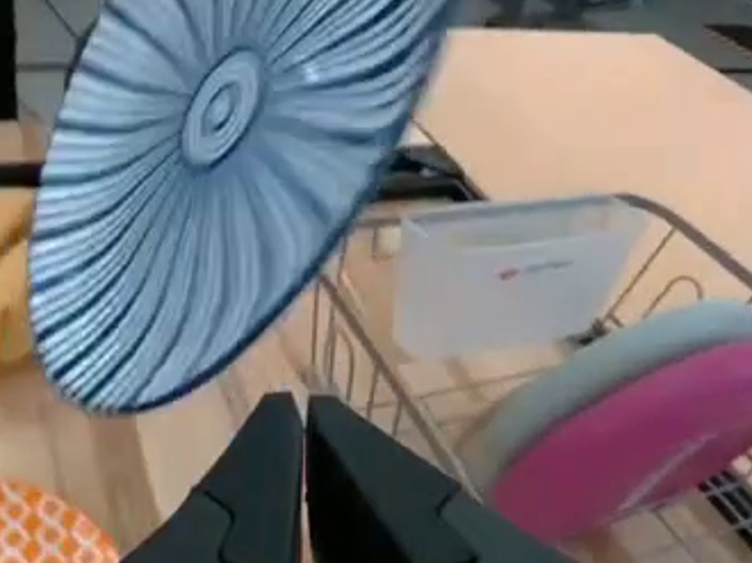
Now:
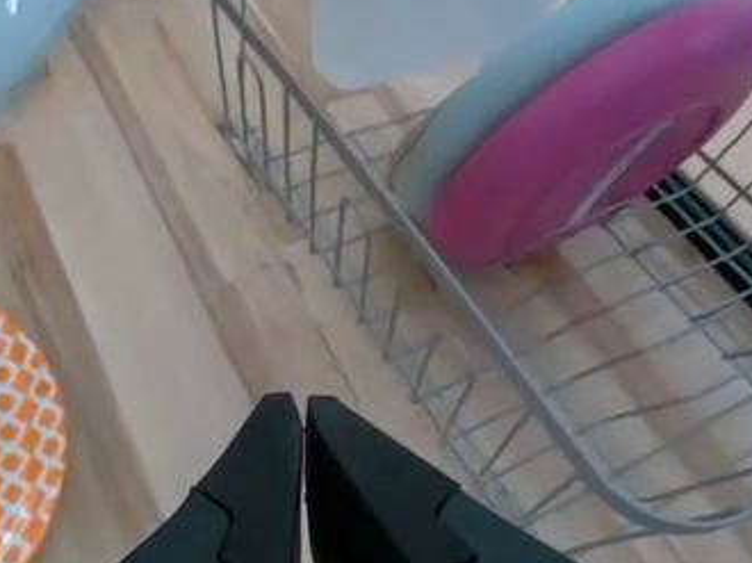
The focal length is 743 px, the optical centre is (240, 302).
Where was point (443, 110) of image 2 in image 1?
[512, 397]
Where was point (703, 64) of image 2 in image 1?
[744, 390]
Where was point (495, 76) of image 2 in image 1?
[562, 378]
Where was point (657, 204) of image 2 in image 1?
[707, 495]
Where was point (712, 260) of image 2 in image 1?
out of view
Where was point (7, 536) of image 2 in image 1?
out of view
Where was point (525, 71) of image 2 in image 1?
[588, 378]
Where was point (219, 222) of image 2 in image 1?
hidden
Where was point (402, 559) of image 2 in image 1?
on the gripper
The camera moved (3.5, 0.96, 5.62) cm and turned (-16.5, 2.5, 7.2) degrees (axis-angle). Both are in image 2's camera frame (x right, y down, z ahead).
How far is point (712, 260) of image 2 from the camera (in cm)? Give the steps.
Same point in image 1: out of view, so can't triangulate
Depth by eye ≈ 49.1 cm
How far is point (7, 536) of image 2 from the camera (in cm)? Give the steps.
Same point in image 1: out of view, so can't triangulate
Depth by eye ≈ 35.0 cm
